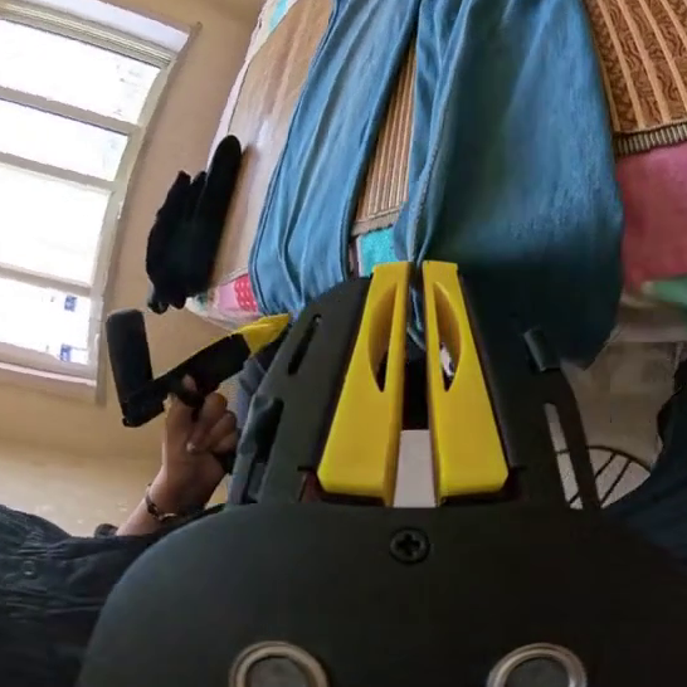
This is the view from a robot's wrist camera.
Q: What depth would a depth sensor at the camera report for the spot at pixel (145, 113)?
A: ~130 cm.
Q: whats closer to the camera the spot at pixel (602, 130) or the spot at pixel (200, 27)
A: The spot at pixel (602, 130).
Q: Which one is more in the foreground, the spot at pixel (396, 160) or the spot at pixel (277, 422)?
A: The spot at pixel (277, 422).
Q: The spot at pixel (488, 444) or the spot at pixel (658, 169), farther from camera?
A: The spot at pixel (658, 169).
